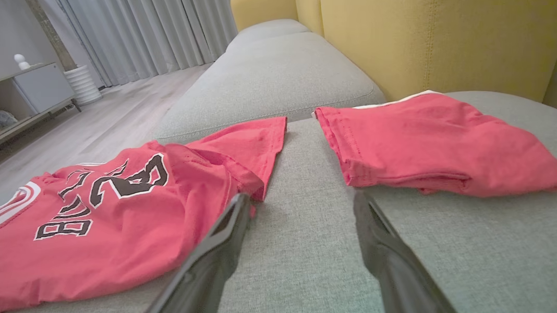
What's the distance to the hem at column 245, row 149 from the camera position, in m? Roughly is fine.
0.30
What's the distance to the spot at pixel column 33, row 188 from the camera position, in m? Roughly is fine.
0.37
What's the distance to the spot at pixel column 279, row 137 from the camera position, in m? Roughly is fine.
0.32
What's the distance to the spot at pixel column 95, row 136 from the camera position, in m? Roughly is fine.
1.88
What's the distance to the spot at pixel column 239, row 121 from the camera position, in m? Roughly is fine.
0.56
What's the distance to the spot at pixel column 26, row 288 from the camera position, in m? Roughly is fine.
0.18
